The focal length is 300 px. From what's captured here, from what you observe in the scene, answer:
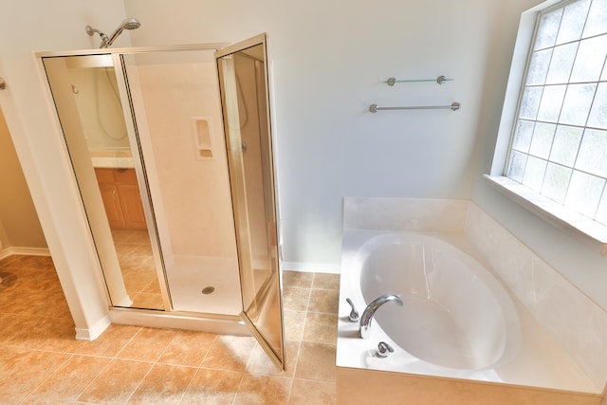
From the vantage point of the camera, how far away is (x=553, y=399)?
1.14 metres

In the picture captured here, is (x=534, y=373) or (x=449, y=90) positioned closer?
(x=534, y=373)

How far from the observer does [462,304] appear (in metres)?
1.93

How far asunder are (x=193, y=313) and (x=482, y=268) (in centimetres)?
194

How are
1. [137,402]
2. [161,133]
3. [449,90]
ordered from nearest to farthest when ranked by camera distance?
[137,402] → [449,90] → [161,133]

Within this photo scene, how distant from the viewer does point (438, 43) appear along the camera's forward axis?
2012mm

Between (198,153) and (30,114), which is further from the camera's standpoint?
(198,153)

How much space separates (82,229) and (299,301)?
5.18 ft

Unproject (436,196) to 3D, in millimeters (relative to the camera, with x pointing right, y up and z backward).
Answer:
(1054, 45, -2354)

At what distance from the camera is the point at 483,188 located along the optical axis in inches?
83.2

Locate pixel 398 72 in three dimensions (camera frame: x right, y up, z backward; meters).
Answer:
(0.67, 0.92, -2.10)

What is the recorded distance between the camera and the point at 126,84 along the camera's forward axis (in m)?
1.77

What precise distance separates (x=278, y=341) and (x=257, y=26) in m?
2.17

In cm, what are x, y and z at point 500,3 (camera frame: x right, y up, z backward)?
(125, 127, -189)

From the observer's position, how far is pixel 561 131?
147cm

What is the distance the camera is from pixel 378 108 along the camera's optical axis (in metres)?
2.18

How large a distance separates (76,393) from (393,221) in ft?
7.64

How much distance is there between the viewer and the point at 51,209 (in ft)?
5.55

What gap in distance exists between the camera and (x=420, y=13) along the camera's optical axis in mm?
1981

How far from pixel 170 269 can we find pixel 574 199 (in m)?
2.87

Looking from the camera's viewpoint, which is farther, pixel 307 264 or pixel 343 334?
pixel 307 264

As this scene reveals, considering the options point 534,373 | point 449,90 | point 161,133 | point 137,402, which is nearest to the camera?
point 534,373

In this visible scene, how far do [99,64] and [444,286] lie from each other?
8.72 feet
